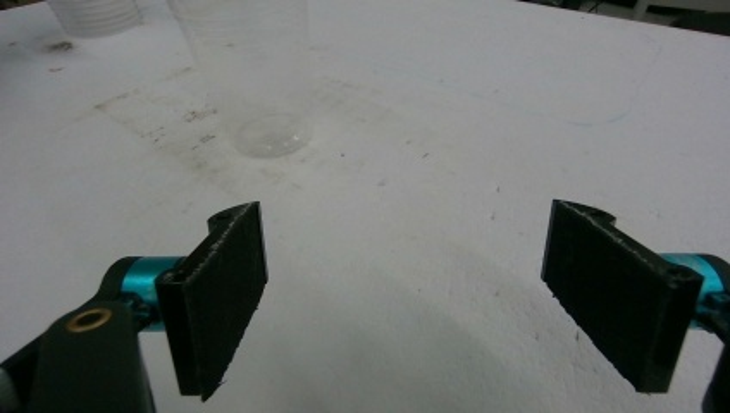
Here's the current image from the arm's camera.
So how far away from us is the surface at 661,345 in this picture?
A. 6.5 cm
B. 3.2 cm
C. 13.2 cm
A. 6.5 cm
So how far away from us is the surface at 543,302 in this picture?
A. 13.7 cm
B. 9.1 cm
A. 13.7 cm
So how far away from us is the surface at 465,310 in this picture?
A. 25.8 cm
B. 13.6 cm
B. 13.6 cm
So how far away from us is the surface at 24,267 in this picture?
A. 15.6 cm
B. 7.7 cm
A. 15.6 cm
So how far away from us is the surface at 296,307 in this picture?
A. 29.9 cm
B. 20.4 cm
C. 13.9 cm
C. 13.9 cm
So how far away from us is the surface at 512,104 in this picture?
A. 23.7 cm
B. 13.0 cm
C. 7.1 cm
A. 23.7 cm
